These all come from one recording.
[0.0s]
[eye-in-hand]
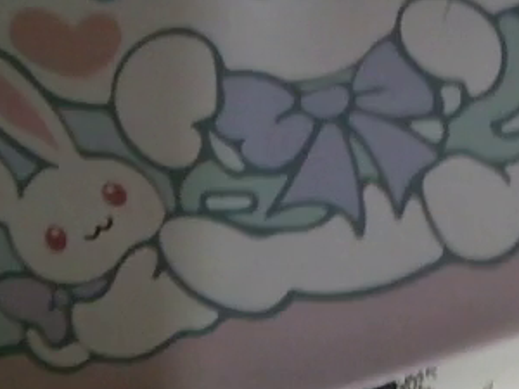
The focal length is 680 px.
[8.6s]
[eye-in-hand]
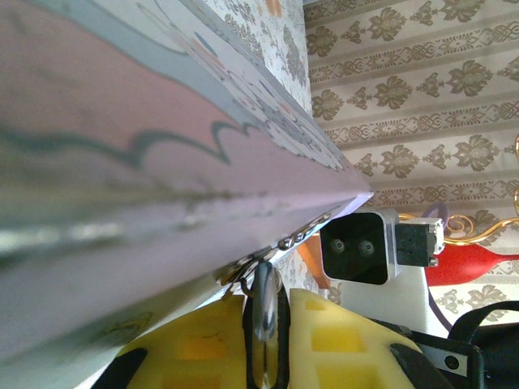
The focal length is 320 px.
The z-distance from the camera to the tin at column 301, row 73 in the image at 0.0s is 63 millimeters.
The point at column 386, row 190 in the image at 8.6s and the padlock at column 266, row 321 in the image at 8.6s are 634 millimeters apart.
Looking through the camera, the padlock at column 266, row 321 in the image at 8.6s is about 69 millimeters away.
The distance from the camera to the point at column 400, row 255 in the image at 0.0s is 64 millimeters.
